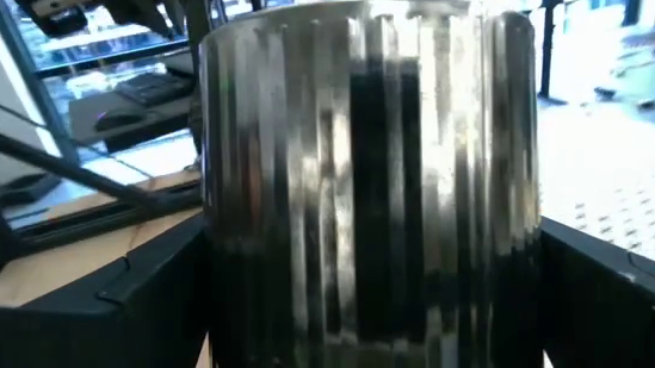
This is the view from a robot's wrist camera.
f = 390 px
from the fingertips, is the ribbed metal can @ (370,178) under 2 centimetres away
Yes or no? No.
